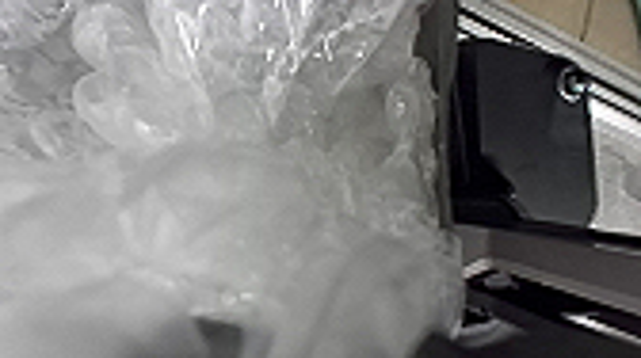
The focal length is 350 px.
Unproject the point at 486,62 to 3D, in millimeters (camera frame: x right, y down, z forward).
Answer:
(258, -181, 536)

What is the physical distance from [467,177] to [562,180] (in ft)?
0.59

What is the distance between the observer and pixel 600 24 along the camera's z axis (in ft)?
3.11

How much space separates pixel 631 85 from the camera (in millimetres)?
983

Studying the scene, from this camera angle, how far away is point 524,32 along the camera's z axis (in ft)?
2.83

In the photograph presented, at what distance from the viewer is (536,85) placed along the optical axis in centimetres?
54.8

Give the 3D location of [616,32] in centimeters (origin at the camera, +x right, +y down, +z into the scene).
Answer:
(82.6, -41.2, 96.4)

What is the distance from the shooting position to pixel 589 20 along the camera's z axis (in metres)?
0.94

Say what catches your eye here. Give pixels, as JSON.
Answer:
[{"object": "trash bag", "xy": [230, 218]}]

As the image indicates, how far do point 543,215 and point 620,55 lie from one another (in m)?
0.78

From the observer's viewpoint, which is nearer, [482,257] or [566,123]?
[482,257]

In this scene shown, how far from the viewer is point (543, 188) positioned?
0.54m

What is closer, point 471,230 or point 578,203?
point 471,230

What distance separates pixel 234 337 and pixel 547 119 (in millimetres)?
606

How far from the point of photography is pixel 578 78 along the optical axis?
56.4 centimetres

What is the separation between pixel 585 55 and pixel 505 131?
65.0 cm

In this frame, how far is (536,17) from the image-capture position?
879mm
